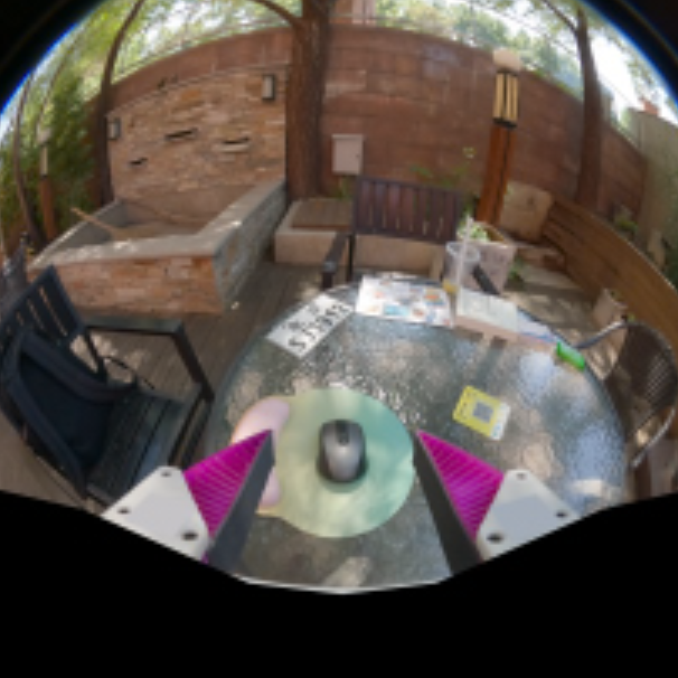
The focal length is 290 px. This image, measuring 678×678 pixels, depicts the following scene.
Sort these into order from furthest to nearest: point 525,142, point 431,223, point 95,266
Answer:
1. point 525,142
2. point 95,266
3. point 431,223

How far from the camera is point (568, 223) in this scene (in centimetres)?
242.1

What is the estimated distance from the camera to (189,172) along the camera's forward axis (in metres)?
2.738

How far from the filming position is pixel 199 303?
5.633 feet

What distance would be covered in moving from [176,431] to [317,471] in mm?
533

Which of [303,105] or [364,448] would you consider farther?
[303,105]

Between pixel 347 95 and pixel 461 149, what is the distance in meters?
1.457

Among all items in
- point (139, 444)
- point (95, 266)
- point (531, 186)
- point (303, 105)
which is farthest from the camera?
point (531, 186)

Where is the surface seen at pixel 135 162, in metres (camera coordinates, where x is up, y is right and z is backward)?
(2.232, -2.644, -2.531)

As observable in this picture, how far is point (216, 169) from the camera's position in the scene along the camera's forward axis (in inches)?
107.77

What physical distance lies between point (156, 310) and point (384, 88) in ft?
10.304

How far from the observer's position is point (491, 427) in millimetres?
407

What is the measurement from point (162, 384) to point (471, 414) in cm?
143.7

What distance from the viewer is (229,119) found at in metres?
2.335

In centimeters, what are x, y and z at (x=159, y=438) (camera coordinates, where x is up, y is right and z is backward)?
(-28.0, -49.9, -67.0)

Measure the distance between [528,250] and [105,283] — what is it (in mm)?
3946

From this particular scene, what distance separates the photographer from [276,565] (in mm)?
254

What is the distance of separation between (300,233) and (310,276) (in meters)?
0.360

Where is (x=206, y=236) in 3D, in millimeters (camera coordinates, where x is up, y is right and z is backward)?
(625, -822, -1606)

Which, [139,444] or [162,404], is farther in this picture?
[162,404]

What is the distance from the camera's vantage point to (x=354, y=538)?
0.940 feet

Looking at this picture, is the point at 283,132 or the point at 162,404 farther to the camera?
the point at 283,132

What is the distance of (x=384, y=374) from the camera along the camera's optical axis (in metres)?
0.488
